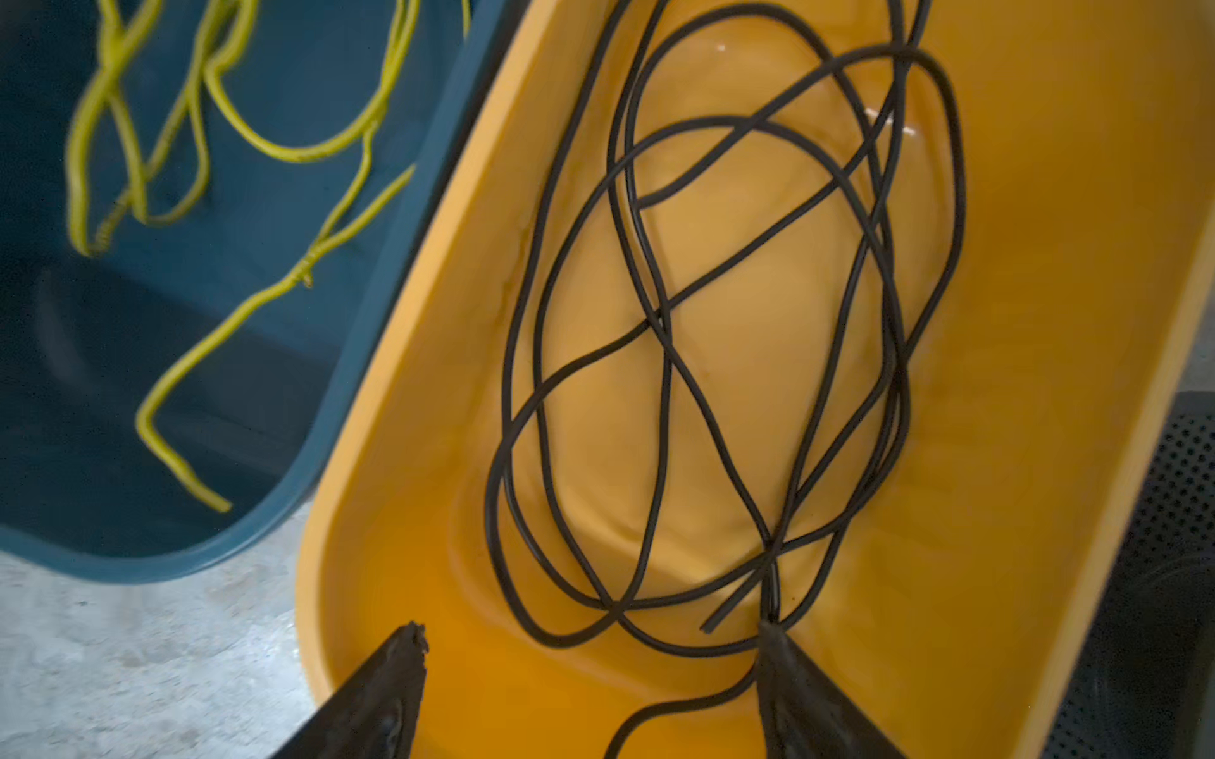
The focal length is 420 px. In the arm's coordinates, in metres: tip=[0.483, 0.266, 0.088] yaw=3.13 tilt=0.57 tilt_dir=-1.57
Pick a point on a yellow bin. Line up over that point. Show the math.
Yellow bin: pixel (407, 295)
Where the gripper would land: (582, 575)
Gap right in the image ≈ -0.040 m
Gap up in the image ≈ 0.076 m
Image right, in the arm's axes = (cos(yaw), sin(yaw)) = (cos(3.13), sin(3.13)) = (-1.000, 0.012)
Image up, in the arm's axes = (-sin(yaw), cos(yaw)) = (-0.012, -1.000)
Move = gap right × image right + gap up × image up = -0.040 × (-1.000, 0.012) + 0.076 × (-0.012, -1.000) = (0.039, -0.076) m
New position = tip + move = (0.483, 0.266) + (0.039, -0.076) = (0.522, 0.190) m
Distance to move = √(0.039² + (-0.076)²) = 0.085 m
Already lined up (within 0.02 m)? 0.085 ≥ 0.02, so no
